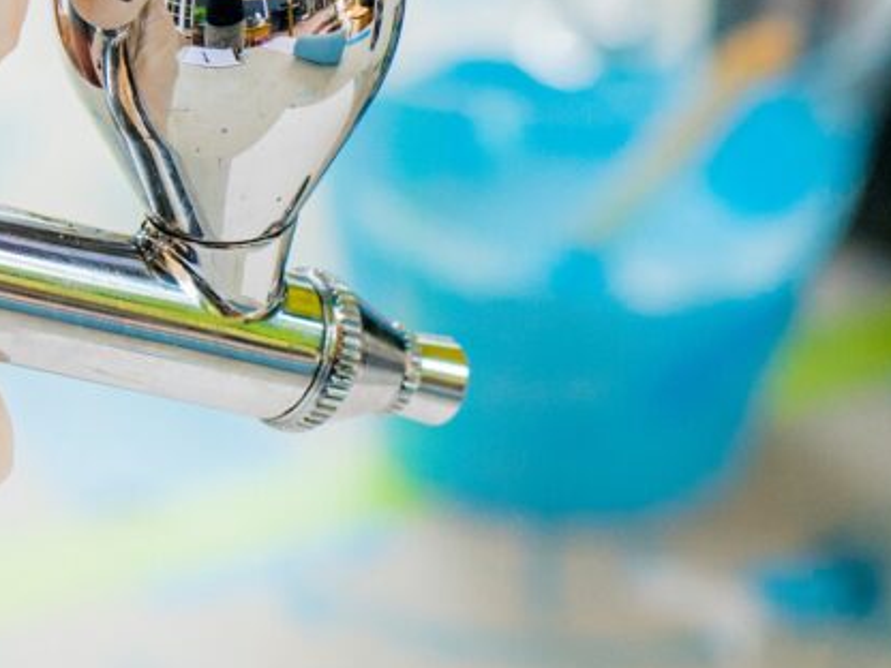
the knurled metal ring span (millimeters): 12
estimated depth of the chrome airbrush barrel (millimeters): 296
